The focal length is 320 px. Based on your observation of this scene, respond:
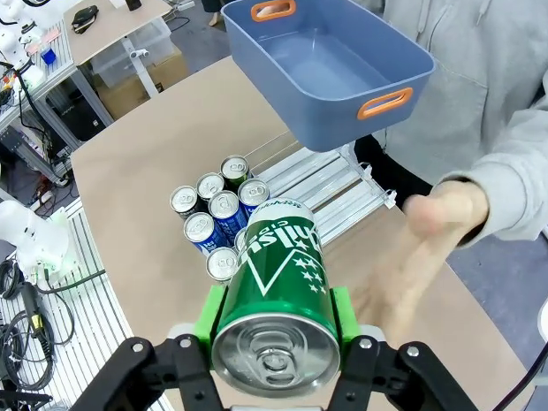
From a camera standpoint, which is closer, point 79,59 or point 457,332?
point 457,332

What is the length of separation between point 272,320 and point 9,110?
1.91 meters

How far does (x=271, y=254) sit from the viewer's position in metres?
0.13

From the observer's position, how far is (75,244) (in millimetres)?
825

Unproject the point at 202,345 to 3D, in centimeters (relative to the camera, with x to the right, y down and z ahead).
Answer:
(-2.5, 4.9, 10.3)

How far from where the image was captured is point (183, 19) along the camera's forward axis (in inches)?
103.33

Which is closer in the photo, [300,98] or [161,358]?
[161,358]

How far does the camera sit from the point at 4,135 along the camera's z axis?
1.29m

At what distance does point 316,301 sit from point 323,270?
0.106 feet

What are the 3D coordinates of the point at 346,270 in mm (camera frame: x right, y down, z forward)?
(138, 122, 583)

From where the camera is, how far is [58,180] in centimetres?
179.2

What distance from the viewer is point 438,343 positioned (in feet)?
1.63

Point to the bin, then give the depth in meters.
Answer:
(331, 63), 0.443 meters

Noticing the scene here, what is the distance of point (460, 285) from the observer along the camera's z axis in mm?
541

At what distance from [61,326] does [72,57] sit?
1.37 meters

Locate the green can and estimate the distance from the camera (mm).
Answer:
(278, 288), 110 mm

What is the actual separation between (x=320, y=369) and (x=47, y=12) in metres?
2.93

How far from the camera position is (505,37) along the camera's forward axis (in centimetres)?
31.3

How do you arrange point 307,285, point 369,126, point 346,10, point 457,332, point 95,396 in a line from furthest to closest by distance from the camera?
point 457,332 > point 346,10 > point 369,126 > point 307,285 > point 95,396
